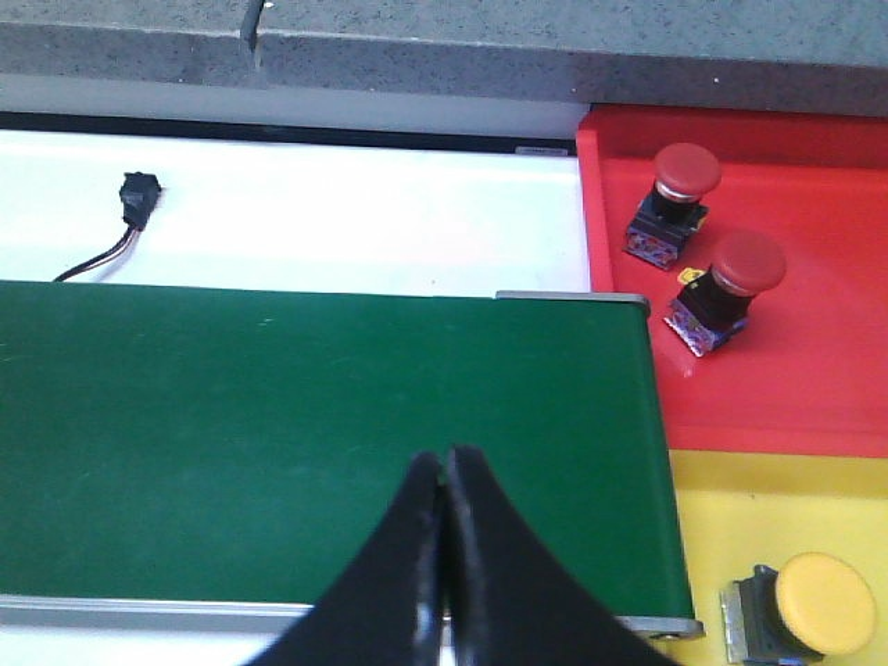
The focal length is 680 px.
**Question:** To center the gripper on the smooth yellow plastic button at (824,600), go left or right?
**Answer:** right

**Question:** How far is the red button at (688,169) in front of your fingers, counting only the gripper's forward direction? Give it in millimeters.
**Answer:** 292 millimeters

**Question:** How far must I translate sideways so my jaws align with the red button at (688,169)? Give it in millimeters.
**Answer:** 134 millimeters to the right

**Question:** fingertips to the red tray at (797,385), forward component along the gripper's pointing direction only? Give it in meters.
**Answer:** 0.263 meters

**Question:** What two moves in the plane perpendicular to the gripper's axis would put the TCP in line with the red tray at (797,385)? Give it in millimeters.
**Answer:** 201 millimeters to the right / 106 millimeters down

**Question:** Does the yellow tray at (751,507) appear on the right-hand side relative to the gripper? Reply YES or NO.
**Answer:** YES

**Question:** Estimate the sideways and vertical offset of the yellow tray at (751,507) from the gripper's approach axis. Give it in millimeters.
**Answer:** 159 millimeters to the right / 149 millimeters down

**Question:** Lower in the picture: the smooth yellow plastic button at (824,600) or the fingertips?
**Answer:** the smooth yellow plastic button at (824,600)

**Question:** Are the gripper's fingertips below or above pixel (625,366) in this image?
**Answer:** below

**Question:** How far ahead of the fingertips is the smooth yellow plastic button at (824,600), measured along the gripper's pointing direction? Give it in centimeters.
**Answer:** 11.3 centimeters

